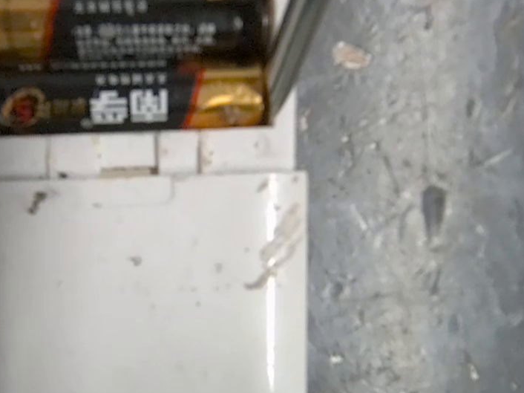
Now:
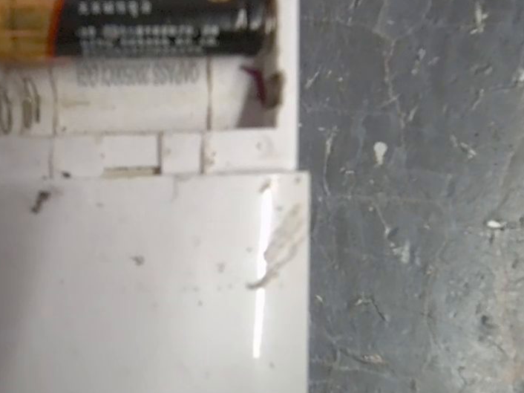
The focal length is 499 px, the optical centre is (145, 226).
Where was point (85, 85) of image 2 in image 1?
moved
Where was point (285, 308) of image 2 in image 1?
moved
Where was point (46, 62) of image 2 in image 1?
moved
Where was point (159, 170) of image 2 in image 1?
moved
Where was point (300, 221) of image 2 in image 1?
moved
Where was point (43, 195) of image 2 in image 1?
moved
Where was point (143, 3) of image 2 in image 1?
moved
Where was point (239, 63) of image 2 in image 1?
moved
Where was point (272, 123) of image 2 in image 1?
moved
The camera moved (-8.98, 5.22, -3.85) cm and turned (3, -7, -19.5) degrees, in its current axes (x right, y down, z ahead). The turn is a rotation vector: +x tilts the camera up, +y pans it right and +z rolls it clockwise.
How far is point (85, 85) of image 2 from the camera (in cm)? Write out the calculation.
In image 1: it moved, so can't triangulate
Depth by eye ~ 7.9 cm
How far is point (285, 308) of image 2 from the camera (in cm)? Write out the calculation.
In image 1: it moved, so can't triangulate
Depth by eye ~ 7.7 cm
